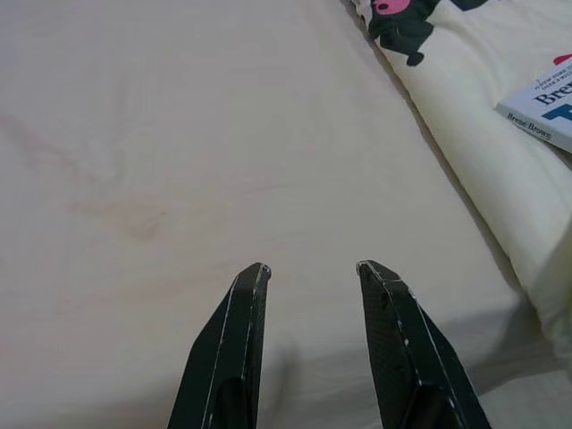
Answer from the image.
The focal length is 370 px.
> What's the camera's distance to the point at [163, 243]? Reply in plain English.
The camera is separated from the point at [163, 243] by 26.6 centimeters.
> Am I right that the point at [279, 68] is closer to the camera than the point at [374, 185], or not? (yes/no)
no
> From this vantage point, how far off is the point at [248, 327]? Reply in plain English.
From where the picture was taken, the point at [248, 327] is about 7.8 centimeters away.
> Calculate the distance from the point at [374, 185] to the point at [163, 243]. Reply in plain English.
The real-world distance between the point at [374, 185] and the point at [163, 243] is approximately 17.2 centimeters.
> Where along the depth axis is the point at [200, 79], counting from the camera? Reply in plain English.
From the lens, the point at [200, 79] is about 38.8 centimeters away.
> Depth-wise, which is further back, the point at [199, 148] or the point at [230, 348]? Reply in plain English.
Given the point at [199, 148] and the point at [230, 348], the farther one from the lens is the point at [199, 148].
